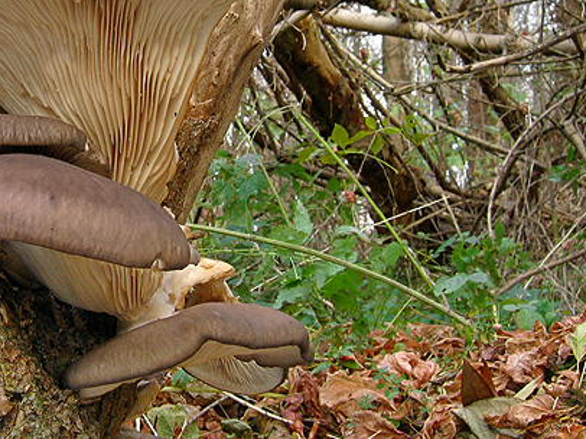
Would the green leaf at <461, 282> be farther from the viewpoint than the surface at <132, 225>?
yes
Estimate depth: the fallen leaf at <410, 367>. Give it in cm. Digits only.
85.4
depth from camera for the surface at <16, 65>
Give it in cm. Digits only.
60.8
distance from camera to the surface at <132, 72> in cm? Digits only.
60.2
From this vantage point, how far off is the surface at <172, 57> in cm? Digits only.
61.1
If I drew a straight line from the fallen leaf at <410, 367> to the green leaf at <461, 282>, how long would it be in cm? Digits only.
9.2
